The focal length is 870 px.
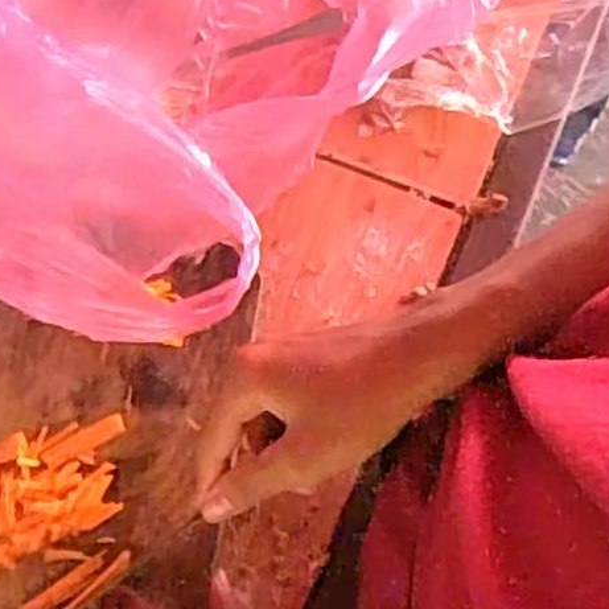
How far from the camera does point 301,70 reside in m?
0.592

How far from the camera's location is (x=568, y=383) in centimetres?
31.1

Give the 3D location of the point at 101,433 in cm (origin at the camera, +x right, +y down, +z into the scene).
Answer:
(-11.4, 7.1, 49.3)

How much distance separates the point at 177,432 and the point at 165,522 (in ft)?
0.156

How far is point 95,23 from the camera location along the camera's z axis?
0.515m

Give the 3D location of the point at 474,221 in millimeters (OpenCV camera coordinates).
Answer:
(109, -54, 558)

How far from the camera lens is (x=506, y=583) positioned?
0.296 m

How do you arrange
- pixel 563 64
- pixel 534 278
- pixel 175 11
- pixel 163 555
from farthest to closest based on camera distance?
1. pixel 563 64
2. pixel 175 11
3. pixel 163 555
4. pixel 534 278

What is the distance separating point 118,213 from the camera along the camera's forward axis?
0.435 meters

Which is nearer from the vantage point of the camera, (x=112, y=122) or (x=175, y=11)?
(x=112, y=122)

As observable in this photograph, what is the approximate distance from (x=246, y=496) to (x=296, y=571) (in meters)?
0.085

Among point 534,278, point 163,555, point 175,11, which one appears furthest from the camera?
point 175,11

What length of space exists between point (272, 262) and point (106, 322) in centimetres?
16.3

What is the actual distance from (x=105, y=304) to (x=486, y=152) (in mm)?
286

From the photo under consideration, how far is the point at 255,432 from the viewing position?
41.0 centimetres

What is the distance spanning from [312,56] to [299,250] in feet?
0.462

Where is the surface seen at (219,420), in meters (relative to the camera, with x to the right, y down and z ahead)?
(-0.041, 0.055, 0.424)

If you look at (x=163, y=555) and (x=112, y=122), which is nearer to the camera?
(x=112, y=122)

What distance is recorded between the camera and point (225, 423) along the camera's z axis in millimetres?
420

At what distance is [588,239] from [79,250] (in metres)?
0.231

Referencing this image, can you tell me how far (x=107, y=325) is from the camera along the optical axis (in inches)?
16.14

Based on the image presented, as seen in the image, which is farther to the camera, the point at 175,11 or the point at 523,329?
the point at 175,11

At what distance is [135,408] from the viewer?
49.9 centimetres
